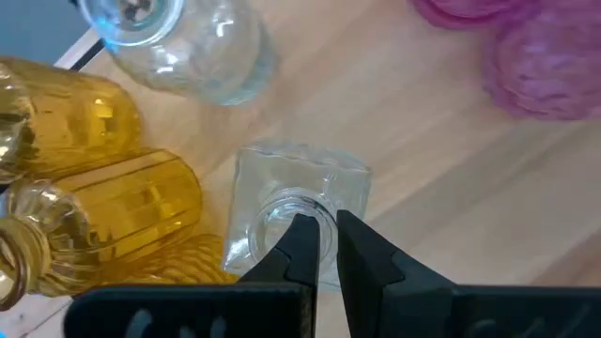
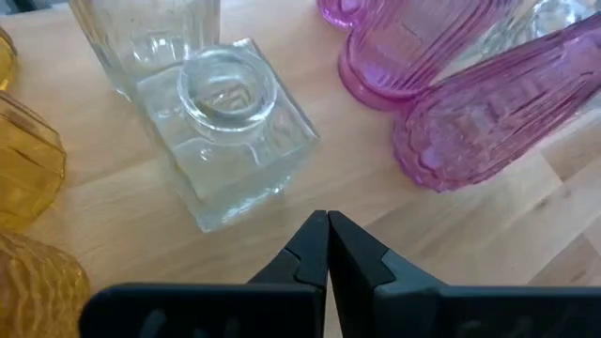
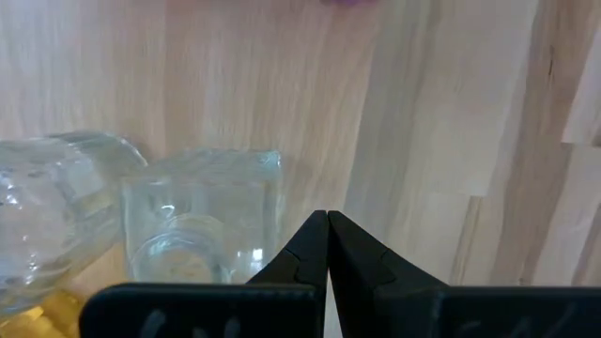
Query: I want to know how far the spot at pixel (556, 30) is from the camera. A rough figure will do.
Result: 202 millimeters.
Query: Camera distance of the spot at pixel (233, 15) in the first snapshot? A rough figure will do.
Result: 121 millimeters.
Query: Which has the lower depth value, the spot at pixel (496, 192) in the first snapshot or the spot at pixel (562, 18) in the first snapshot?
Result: The spot at pixel (562, 18) in the first snapshot.
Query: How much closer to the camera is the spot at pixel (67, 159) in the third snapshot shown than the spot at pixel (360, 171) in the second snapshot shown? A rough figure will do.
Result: 62 millimeters.
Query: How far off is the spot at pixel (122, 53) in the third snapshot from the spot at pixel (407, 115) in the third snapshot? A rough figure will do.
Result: 177 millimeters.
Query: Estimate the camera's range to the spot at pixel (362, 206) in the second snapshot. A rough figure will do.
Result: 188 millimeters.
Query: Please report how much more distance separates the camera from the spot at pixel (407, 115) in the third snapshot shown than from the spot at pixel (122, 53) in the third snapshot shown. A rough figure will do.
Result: 55 millimeters.
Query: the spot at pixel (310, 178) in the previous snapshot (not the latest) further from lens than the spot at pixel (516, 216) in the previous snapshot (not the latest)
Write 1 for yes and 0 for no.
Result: 0
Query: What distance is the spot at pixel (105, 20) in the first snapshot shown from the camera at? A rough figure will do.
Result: 103 millimeters.
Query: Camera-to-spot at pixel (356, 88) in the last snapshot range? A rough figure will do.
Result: 164 millimeters.
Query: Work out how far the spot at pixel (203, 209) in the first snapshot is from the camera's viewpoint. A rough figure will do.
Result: 207 millimeters.
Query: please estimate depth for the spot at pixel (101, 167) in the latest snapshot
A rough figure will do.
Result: 146 millimeters.
